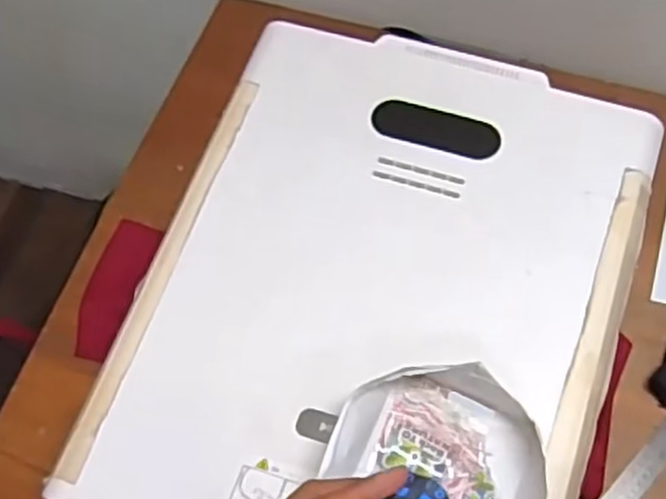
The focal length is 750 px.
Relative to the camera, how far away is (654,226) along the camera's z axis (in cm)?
84.4

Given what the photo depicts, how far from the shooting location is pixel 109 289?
2.835 ft

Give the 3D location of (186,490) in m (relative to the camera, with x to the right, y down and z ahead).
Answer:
(-0.116, 0.191, 0.583)

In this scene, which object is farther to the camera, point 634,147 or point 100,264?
point 100,264

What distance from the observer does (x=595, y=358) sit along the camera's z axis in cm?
60.0

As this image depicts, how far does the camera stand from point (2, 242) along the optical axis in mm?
1896

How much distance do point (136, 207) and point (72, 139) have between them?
1201 mm

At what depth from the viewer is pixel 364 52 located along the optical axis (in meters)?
0.770

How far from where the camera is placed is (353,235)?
678mm

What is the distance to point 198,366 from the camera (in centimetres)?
63.0

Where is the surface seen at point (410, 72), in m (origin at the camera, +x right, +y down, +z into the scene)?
(0.077, -0.169, 0.754)

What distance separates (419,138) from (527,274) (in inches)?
6.58

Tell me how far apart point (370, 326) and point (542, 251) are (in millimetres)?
166

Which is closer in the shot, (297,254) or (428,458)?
(428,458)

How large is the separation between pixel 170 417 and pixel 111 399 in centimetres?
5.3

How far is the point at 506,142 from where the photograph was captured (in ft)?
2.312

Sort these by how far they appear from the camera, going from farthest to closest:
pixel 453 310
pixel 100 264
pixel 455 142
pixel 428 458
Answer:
pixel 100 264 → pixel 455 142 → pixel 453 310 → pixel 428 458

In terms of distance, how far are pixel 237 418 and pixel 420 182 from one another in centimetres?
26.8

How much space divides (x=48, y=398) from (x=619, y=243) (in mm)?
593

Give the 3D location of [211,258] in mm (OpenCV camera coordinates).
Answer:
(-105, 10, 673)

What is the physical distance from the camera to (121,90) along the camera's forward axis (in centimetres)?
201.1

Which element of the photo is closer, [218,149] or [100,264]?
[218,149]

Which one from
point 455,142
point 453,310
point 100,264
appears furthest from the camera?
point 100,264
